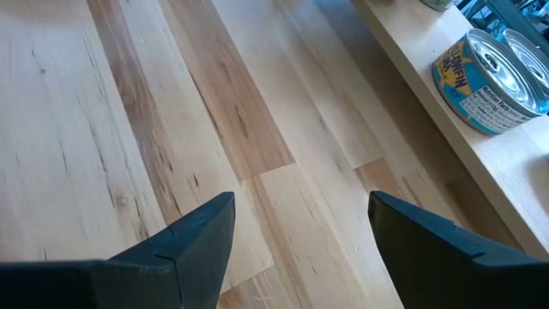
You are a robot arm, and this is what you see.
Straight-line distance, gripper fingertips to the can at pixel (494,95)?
Looks like 0.176 m.
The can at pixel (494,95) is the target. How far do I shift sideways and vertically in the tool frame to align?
Move 0.141 m to the right and 0.027 m up.
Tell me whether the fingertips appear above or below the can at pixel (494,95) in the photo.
The fingertips appear below the can at pixel (494,95) in the photo.
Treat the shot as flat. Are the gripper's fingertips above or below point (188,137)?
The gripper's fingertips appear below point (188,137) in the shot.
